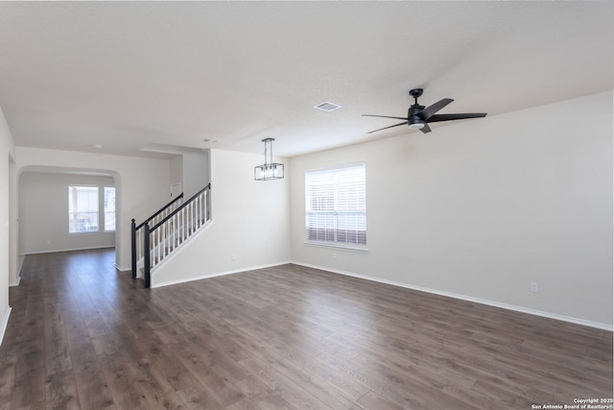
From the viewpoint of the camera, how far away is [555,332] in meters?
3.28

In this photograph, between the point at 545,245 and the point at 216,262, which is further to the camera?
the point at 216,262

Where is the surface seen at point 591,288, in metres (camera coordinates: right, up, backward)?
(3.26, -0.96, -3.44)

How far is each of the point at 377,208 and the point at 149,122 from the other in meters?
3.98

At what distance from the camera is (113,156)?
6664mm

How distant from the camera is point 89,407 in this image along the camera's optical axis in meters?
2.16

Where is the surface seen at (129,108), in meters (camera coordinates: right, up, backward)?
(-2.10, 1.15, -3.56)

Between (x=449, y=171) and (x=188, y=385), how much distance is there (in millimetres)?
4309

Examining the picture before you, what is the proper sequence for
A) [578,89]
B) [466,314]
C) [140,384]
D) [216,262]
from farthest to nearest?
[216,262] → [466,314] → [578,89] → [140,384]

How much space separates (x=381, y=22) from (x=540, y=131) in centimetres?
301

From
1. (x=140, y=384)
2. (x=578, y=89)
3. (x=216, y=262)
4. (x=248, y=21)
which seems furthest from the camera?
(x=216, y=262)

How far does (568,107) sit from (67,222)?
12912 mm

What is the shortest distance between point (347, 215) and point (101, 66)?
467 centimetres

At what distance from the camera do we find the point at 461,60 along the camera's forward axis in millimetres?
2545

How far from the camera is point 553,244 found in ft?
12.1

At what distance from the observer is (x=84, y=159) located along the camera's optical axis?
6.32 metres

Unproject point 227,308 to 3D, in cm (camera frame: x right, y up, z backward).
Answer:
(-111, -146, -422)

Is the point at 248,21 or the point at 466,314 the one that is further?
the point at 466,314

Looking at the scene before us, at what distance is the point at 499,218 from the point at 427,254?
121 centimetres

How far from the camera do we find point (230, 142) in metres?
5.59

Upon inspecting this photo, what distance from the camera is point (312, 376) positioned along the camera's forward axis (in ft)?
8.25

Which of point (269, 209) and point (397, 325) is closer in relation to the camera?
point (397, 325)

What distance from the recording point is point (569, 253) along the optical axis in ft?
11.8
